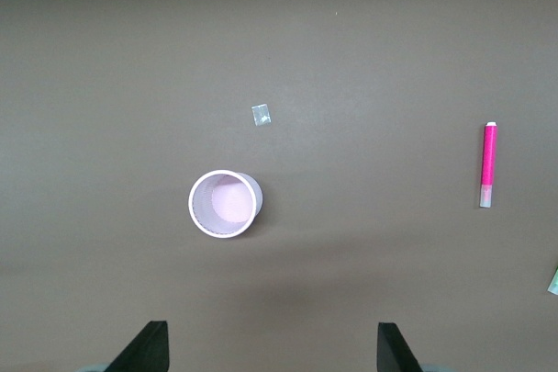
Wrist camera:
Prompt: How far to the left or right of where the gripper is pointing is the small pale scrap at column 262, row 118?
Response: Something like 1.7 in left.

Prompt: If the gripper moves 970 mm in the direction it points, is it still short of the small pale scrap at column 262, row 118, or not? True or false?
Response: false

